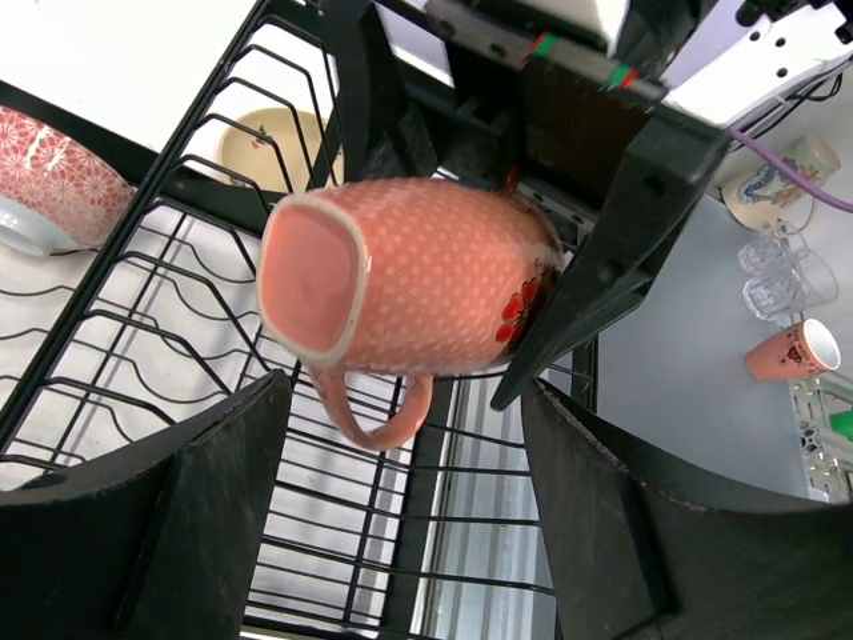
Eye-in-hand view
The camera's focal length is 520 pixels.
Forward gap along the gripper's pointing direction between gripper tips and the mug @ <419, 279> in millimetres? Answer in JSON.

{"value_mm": 27}

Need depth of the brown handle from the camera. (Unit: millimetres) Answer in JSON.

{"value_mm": 180}

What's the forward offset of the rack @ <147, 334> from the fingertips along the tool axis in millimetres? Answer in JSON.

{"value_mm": 157}

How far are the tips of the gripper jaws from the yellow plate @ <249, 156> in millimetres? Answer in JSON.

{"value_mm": 424}

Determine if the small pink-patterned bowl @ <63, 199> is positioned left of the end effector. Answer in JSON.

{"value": true}

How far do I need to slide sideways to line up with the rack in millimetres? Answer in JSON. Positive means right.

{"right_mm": -204}

